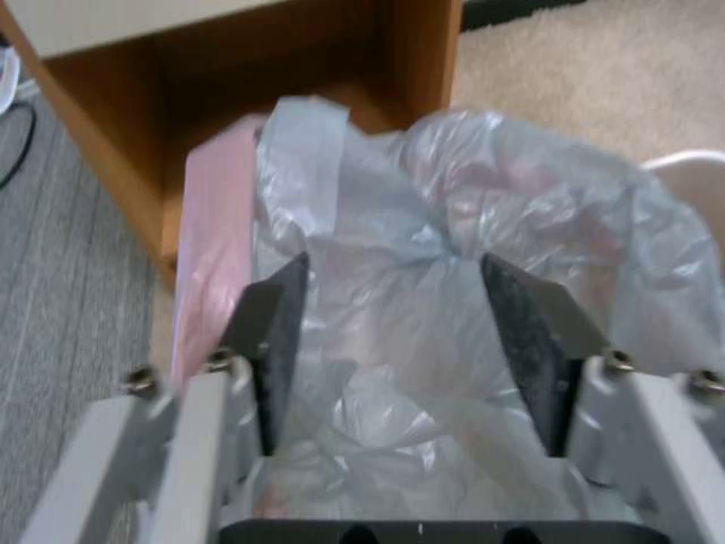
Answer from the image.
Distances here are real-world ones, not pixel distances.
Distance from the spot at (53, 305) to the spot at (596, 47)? about 102.6 centimeters
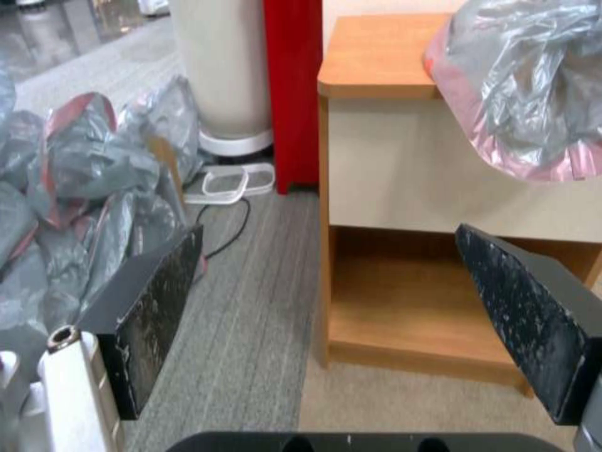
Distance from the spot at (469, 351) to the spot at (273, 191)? about 68.1 centimeters
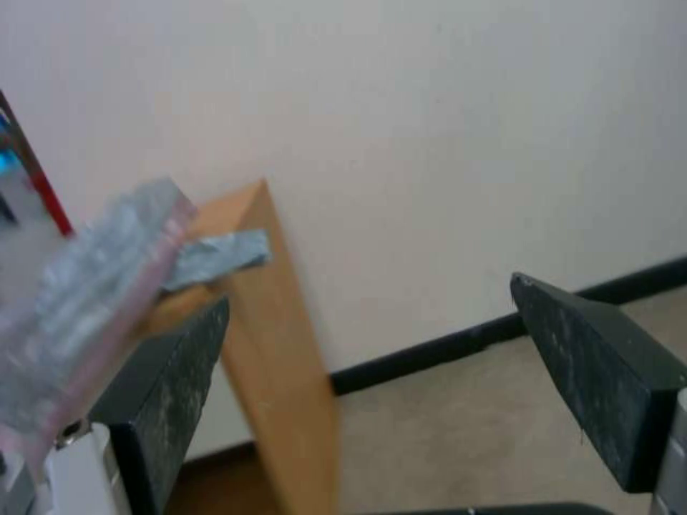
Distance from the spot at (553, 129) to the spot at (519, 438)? about 44.2 centimeters
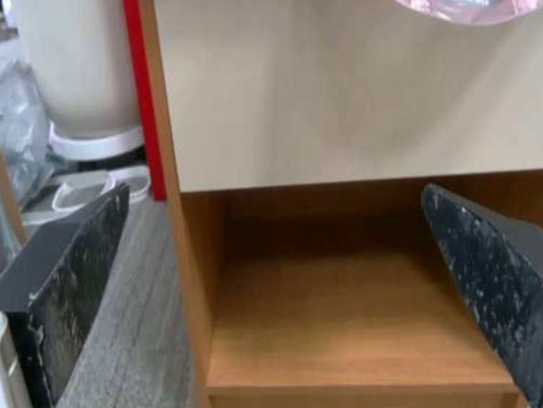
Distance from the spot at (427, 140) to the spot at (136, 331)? about 49.9 centimeters
